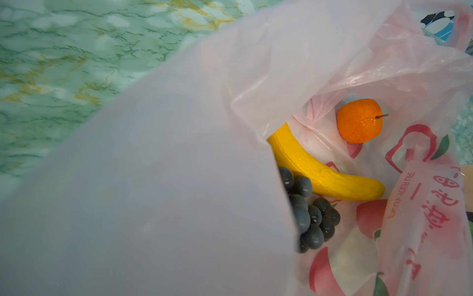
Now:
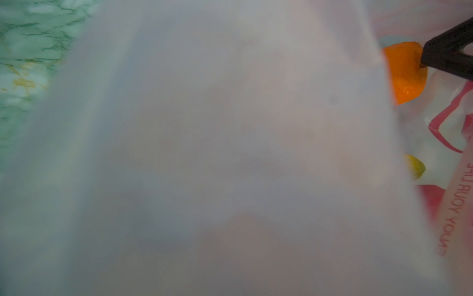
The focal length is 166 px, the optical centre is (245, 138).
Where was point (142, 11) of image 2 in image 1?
[95, 28]
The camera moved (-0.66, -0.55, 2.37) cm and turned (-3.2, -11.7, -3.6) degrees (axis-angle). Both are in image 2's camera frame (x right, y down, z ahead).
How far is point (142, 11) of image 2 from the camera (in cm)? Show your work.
Match in image 1: (95, 28)
Lens distortion: small, but non-square pixels can throw off triangulation
Depth ~ 14.7 cm
